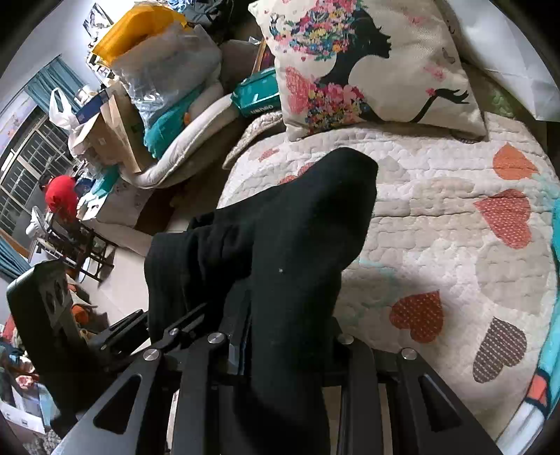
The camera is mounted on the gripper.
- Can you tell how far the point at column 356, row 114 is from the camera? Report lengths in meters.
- About 0.288m.
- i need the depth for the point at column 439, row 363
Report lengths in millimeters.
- About 146mm.
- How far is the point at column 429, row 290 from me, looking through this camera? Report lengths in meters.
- About 0.187m.
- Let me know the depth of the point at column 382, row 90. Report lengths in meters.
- About 0.228m.
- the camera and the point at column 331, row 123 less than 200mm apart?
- No.
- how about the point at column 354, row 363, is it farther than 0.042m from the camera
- Yes.
